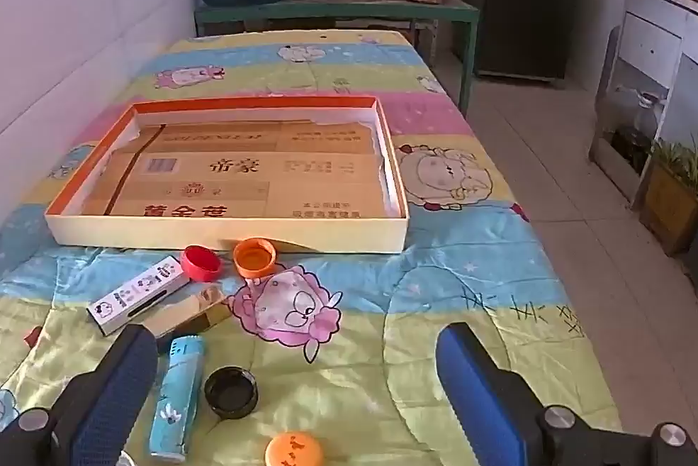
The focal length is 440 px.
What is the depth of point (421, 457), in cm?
20.1
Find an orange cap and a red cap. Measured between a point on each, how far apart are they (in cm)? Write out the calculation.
Orange cap: at (255, 257), depth ≈ 32.3 cm
Red cap: at (202, 263), depth ≈ 30.5 cm
Gap in the image plane ≈ 3.7 cm
Depth gap = 32.3 - 30.5 = 1.8 cm
Total distance = √(gap in the image plane² + depth gap²) = √(3.7² + 1.8²) = 4.1 cm
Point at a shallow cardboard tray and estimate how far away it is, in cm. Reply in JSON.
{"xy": [227, 229], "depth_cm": 32.3}
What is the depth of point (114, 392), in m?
0.087
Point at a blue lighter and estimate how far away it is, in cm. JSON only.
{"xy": [177, 398], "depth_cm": 22.5}
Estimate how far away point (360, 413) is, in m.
0.226
